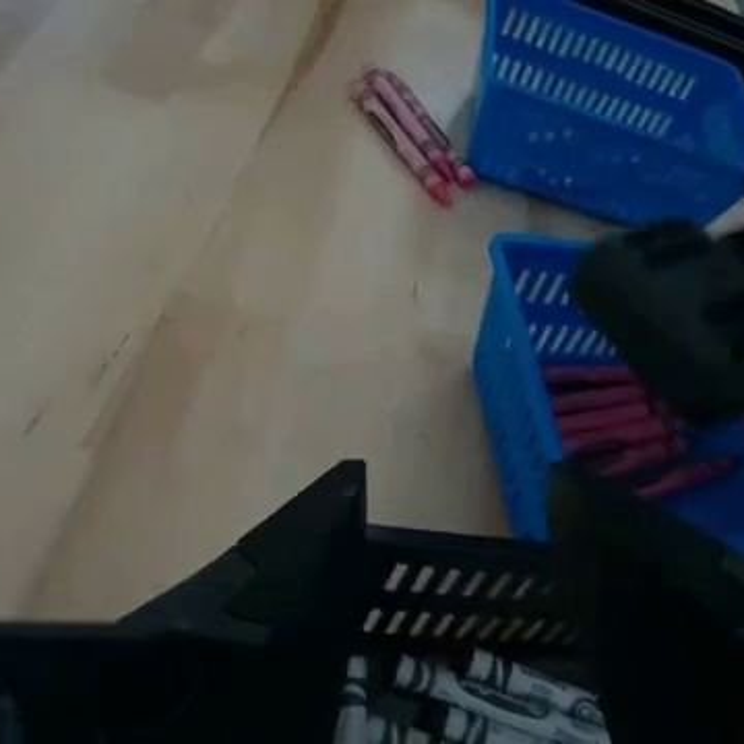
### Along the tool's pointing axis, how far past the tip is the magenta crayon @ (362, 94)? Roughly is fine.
28 cm

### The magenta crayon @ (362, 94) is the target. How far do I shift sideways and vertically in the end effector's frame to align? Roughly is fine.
left by 3 cm, up by 8 cm

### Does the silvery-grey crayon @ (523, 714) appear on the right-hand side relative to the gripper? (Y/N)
Y

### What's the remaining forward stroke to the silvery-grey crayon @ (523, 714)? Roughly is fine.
5 cm

